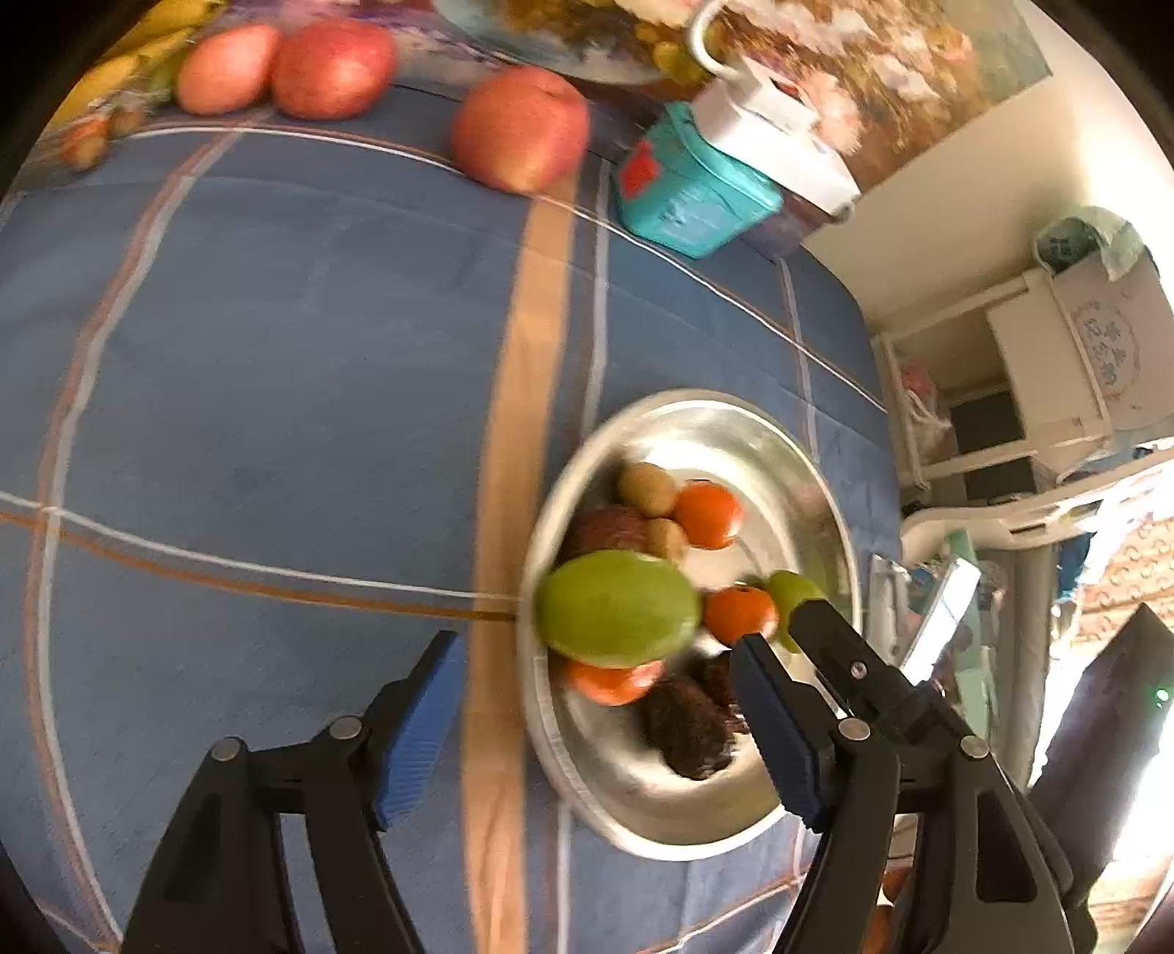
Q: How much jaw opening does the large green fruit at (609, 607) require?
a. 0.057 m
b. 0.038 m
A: b
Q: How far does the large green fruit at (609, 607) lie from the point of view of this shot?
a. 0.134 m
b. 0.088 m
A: a
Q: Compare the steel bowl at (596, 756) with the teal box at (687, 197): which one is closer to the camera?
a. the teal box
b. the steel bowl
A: b
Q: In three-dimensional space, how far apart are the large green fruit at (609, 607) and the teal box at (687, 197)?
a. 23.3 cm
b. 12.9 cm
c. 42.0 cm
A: a
